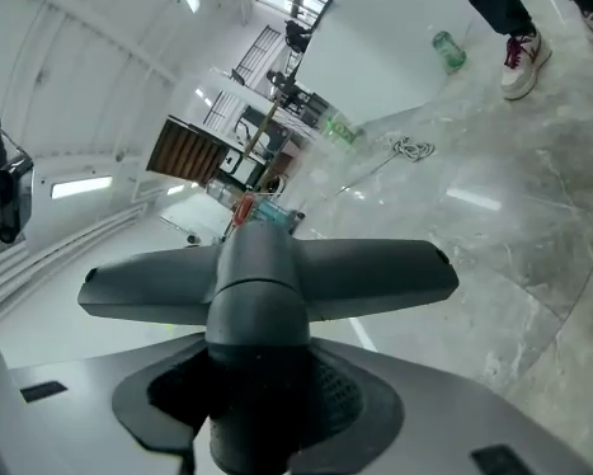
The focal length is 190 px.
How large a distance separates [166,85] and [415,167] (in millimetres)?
4190

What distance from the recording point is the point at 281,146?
3.38 meters

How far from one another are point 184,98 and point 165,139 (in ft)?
3.14

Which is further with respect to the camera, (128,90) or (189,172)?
(189,172)

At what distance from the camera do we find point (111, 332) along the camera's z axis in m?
1.61

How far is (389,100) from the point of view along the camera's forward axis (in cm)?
83.3

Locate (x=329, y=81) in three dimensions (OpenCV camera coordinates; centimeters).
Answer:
(22.4, -89.1, 95.3)

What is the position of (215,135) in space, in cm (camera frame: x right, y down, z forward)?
(-164.0, -218.3, 353.3)

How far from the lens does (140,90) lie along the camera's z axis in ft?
6.36

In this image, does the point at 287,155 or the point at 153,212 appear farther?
the point at 153,212

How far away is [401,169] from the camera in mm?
683

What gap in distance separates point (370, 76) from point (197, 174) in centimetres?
481.3

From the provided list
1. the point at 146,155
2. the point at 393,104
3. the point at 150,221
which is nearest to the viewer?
the point at 393,104

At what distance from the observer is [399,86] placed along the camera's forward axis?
0.69 meters

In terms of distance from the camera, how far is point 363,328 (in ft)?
1.60

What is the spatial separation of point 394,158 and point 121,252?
13.179ft

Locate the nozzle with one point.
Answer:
(267, 274)

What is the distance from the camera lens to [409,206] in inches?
22.56
